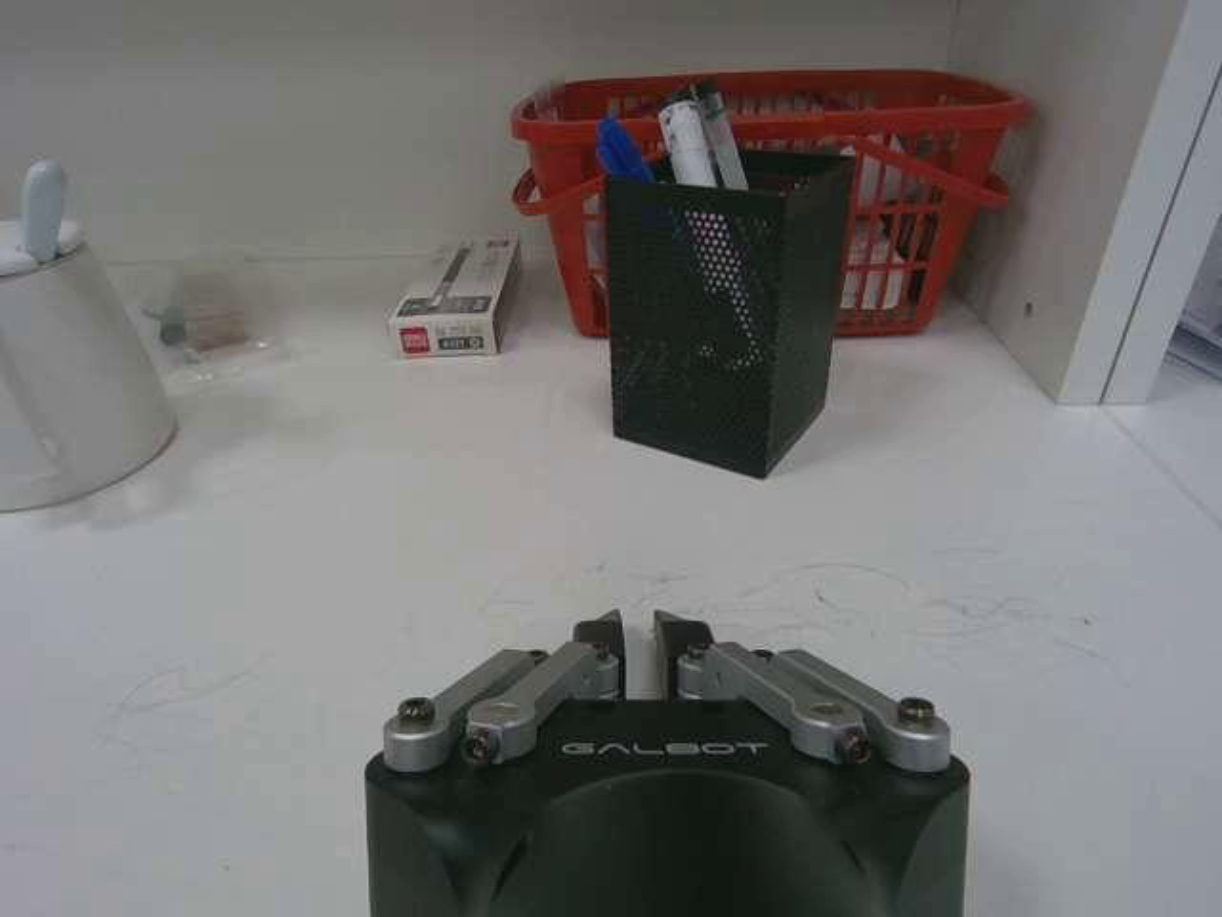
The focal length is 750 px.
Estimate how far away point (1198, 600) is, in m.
0.23
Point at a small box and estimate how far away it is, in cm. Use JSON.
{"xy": [451, 314], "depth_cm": 40.0}
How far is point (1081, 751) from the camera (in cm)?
18.8
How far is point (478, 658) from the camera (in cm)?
22.4
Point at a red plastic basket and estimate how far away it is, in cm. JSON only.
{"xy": [923, 132], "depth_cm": 33.5}
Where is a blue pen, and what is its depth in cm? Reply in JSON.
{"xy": [621, 157], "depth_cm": 26.5}
